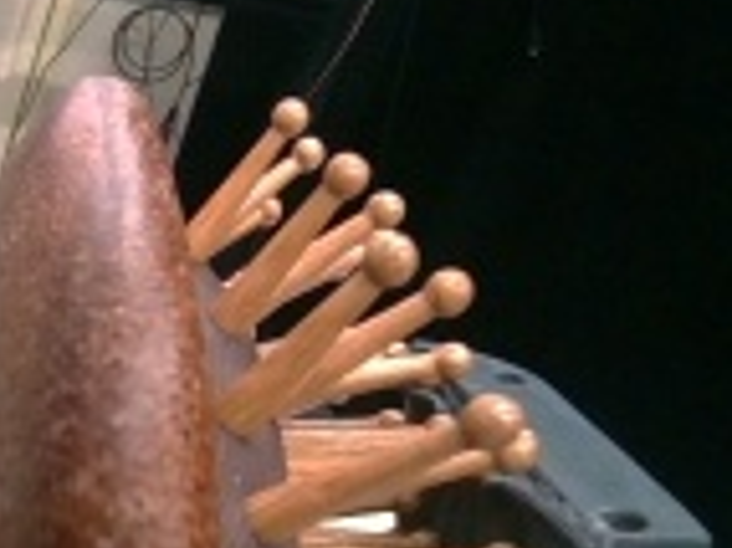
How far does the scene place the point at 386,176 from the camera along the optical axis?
4.809 ft

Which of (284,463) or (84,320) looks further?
(284,463)

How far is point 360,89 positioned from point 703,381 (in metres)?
0.496

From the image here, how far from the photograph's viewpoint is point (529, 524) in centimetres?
9.5

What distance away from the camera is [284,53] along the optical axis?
52.90 inches

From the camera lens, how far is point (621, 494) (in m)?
0.095

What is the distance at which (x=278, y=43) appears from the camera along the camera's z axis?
1.333 m

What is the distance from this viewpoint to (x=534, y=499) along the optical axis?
96 mm

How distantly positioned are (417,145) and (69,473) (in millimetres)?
1403

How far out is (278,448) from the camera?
106mm

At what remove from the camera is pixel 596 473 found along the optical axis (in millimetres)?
98

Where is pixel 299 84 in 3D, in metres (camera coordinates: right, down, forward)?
(-0.083, -0.223, 1.355)

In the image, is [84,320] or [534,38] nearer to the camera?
[84,320]

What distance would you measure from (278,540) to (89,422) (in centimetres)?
2.6

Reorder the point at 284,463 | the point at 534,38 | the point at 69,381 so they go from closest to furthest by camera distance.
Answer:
the point at 69,381 < the point at 284,463 < the point at 534,38

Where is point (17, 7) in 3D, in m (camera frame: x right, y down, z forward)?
(-0.442, -0.346, 1.390)

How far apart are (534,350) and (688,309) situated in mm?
186

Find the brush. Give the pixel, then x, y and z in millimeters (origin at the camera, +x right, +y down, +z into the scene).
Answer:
(84, 524), at (-18, 16, 68)
